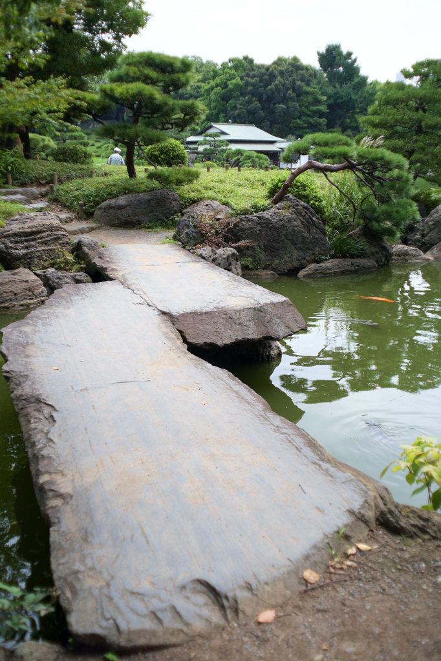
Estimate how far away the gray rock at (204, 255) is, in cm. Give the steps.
Edges: (190, 251), (212, 261)
Actual span ≈ 34.8 cm
Span in pixels = √((212 − 190)² + (261 − 251)²) = 24 px
Focal length ≈ 450 px
Distance from the camera = focal length × actual span / span in pixels = 450 × 34.8 / 24 = 652.5 cm
